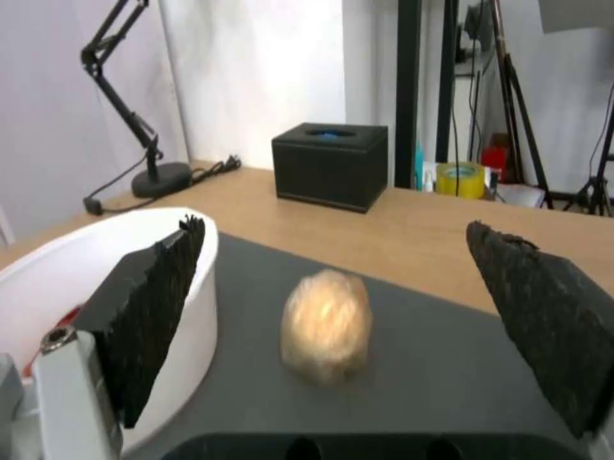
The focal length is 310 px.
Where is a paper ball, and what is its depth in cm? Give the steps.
Pixel: (325, 326)
Opposite edges: (281, 318), (370, 334)
Size in pixels = sqrt((370 - 281)**2 + (334 - 318)**2) = 90 px
Real size ~ 8.6 cm
Depth = focal length * real size / size in pixels = 310 * 8.6 / 90 = 29.6 cm
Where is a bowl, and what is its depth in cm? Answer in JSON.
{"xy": [58, 280], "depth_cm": 35.1}
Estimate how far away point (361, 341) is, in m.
0.288
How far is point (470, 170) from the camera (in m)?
0.842
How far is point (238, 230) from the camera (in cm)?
57.0
